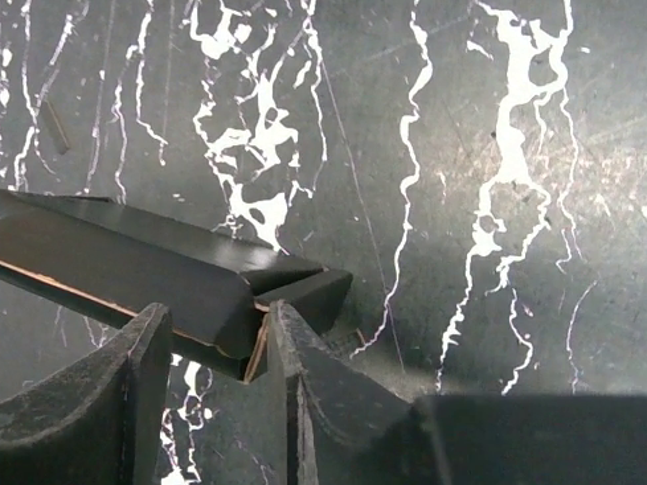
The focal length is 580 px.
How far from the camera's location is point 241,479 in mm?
255

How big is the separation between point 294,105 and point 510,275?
11.0 cm

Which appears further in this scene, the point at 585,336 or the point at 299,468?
the point at 585,336

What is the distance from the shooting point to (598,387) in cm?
21.4

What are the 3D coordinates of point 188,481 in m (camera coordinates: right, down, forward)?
(-0.064, 0.113, 0.264)

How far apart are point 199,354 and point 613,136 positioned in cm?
15.9

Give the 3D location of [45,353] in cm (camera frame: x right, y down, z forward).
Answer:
(-14.9, 6.0, 29.0)

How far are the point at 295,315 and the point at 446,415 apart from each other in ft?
0.322

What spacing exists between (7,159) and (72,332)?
0.104m

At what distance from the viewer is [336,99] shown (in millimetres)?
241

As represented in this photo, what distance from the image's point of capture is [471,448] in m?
0.034

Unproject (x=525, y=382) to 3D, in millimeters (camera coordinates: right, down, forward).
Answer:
(73, 51, 220)

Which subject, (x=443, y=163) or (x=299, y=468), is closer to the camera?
(x=299, y=468)

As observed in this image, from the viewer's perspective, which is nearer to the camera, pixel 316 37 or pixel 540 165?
pixel 540 165

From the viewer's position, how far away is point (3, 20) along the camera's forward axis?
0.298 metres

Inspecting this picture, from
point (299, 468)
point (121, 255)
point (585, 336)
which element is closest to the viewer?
point (299, 468)

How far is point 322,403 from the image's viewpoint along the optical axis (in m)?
0.081

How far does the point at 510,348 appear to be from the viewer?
0.728ft

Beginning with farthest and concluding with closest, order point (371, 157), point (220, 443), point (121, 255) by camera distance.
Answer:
point (220, 443)
point (371, 157)
point (121, 255)

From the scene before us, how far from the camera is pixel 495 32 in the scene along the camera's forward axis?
0.223 m

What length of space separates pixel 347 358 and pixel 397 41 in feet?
0.424

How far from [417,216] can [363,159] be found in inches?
1.25

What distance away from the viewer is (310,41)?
24.5 cm
